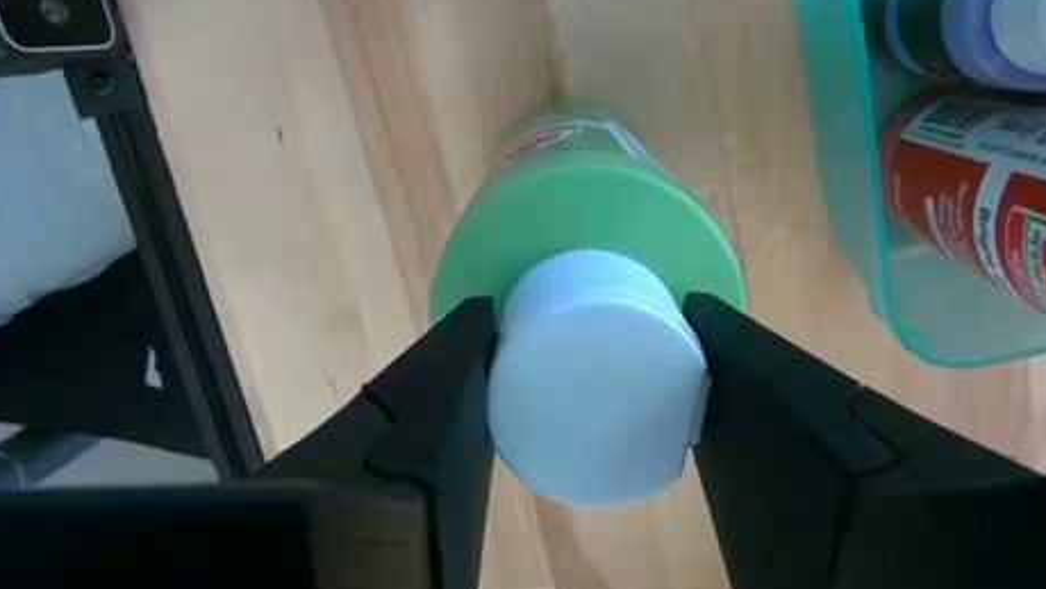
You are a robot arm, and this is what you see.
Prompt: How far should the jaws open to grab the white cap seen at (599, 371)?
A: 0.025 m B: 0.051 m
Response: A

